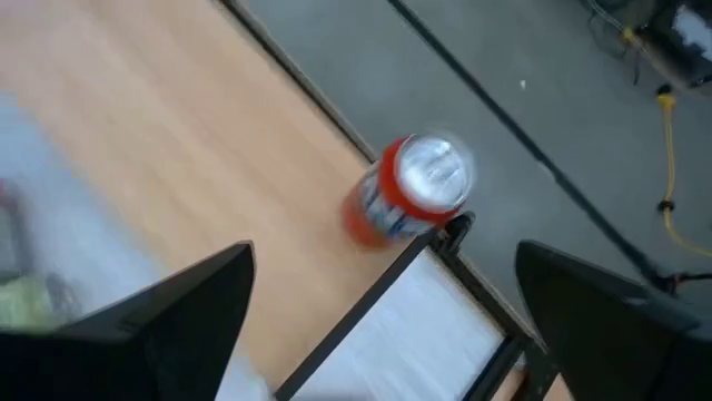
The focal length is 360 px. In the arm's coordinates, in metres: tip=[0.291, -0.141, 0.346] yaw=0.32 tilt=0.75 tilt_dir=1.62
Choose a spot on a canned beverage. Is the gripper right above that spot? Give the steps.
Canned beverage: pixel (408, 195)
Spot straight below the gripper: (305, 306)
Gap right in the picture ≈ 0.048 m
Gap up in the picture ≈ 0.061 m
Picture right, in the arm's axes = (cos(yaw), sin(yaw)) = (cos(0.32), sin(0.32)) = (0.949, 0.315)
Picture up, in the arm's axes = (-sin(yaw), cos(yaw)) = (-0.315, 0.949)
Move = gap right * picture right + gap up * picture up = 0.048 * (0.949, 0.315) + 0.061 * (-0.315, 0.949) = (0.026, 0.073) m
New position = tip + move = (0.291, -0.141) + (0.026, 0.073) = (0.317, -0.068) m
Distance to move = sqrt(0.026^2 + 0.073^2) = 0.077 m
Lined up (within 0.02 m)? 0.077 >= 0.02, so no
